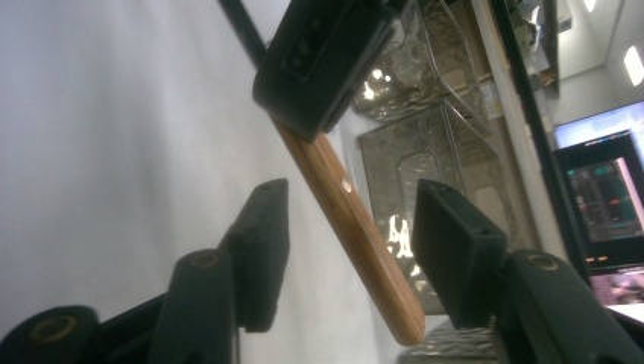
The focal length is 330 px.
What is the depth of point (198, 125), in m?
0.156
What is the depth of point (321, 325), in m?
0.188
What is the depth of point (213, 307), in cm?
5.3
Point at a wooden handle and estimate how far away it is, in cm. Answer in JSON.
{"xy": [350, 219], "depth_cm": 10.9}
